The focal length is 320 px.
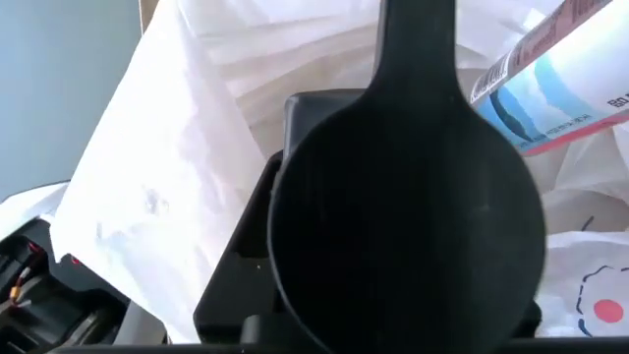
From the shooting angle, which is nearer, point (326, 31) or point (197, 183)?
point (197, 183)

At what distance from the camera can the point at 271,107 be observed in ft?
0.660

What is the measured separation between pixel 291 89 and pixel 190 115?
75mm

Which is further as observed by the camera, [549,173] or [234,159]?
[549,173]

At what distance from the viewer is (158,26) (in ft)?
0.494

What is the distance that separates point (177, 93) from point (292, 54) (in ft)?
0.250

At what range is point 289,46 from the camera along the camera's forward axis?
0.617 feet

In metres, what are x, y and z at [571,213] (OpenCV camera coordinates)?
(0.144, 0.022, 0.180)

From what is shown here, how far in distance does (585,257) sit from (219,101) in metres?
0.192

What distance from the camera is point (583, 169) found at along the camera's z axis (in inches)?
7.45

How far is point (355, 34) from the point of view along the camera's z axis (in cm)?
19.6

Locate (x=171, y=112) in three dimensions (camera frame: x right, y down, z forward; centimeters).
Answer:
(-6.4, -2.8, 14.2)

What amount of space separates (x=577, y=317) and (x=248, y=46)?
21.2 centimetres

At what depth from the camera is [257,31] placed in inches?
7.00

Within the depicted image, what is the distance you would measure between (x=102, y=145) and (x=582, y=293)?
0.229m

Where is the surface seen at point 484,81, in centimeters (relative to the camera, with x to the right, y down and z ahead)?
(10.5, -5.8, 19.8)

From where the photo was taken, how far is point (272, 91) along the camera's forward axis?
0.647 feet

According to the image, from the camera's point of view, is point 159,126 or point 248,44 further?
point 248,44

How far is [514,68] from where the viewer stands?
0.552ft

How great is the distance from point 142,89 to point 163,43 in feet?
0.078

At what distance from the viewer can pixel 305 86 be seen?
0.202 m
